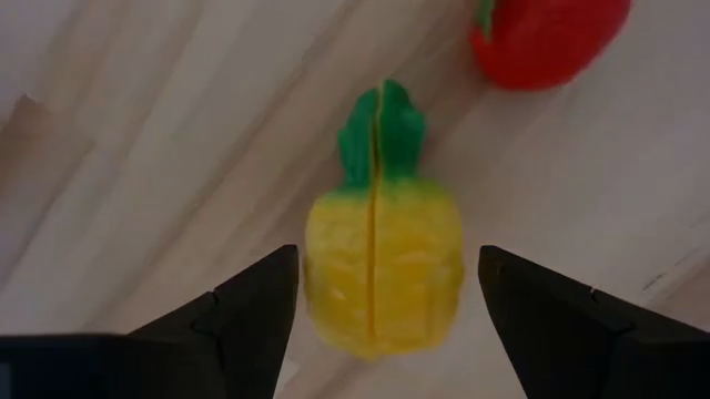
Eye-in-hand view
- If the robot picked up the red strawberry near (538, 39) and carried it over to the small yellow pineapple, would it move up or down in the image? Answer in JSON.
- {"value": "down"}
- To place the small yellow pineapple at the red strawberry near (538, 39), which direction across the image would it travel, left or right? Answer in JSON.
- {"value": "right"}
